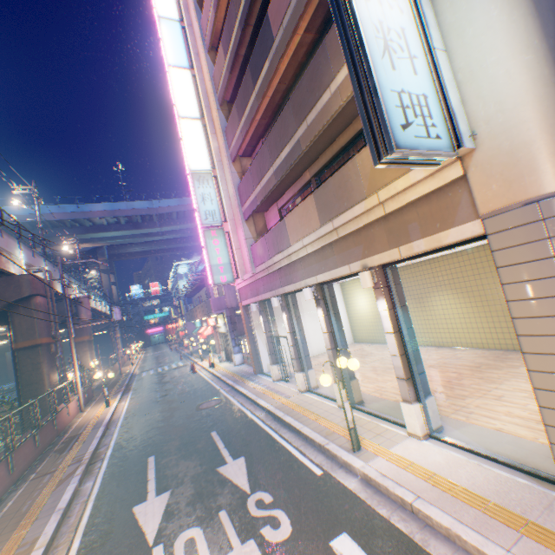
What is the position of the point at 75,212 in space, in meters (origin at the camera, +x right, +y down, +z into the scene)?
(-33.01, -10.72, 45.44)

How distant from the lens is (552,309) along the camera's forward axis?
4.01 m

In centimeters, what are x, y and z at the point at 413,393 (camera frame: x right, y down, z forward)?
(328, 280, 671)

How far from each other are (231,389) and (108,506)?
8.53 metres

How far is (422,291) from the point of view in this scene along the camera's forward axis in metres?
14.3

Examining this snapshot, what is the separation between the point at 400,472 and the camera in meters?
5.62

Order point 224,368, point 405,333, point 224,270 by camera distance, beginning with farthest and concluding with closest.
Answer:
point 224,368
point 224,270
point 405,333

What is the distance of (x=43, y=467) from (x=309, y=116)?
1491 cm

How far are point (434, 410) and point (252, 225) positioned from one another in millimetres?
10685

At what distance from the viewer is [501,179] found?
4.28 metres

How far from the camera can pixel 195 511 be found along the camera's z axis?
20.2ft

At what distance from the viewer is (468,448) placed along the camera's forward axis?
573cm

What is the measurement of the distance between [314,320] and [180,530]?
1430 centimetres

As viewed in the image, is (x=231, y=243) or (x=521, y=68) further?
(x=231, y=243)

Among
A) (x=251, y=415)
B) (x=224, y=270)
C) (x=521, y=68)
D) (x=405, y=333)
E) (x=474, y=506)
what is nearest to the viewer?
(x=521, y=68)

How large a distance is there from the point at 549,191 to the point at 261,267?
1015cm

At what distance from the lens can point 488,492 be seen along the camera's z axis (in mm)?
4645

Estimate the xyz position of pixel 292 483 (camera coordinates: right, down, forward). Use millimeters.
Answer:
(348, 4720, 6359)

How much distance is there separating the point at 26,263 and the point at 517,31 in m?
26.0

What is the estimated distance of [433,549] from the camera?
4.12 meters

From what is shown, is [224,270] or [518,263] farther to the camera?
[224,270]

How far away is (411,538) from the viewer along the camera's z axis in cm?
438
